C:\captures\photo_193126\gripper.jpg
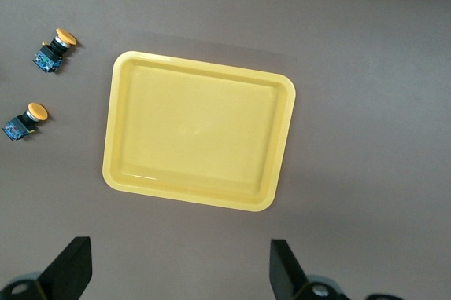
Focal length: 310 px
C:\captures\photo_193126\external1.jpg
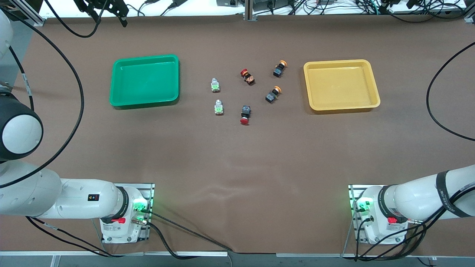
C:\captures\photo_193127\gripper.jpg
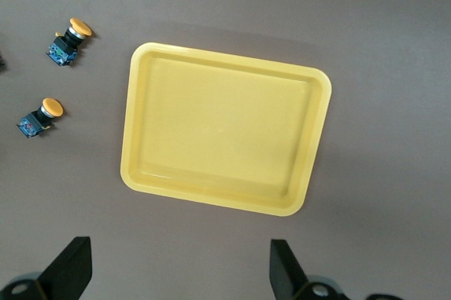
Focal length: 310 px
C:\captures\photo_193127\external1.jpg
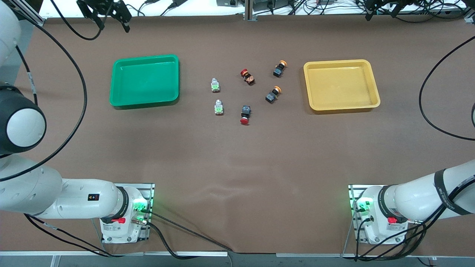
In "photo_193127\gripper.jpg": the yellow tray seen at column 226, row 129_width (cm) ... 33.4
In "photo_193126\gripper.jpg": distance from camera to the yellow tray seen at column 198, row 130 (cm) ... 59.4
